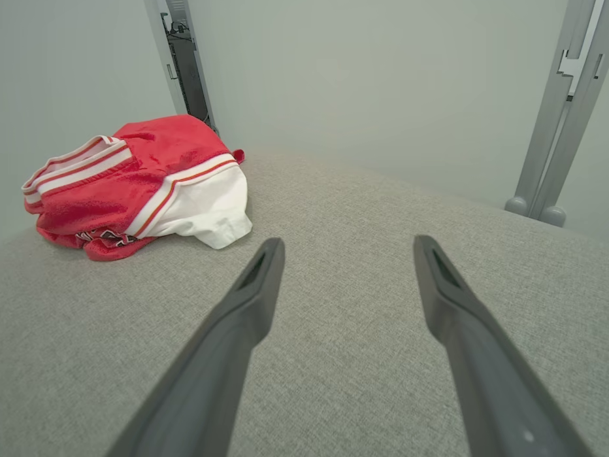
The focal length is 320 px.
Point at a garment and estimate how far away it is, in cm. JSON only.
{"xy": [134, 183], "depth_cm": 29.8}
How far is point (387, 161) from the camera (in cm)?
77.8
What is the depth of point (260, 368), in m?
0.198
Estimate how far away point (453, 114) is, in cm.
63.4
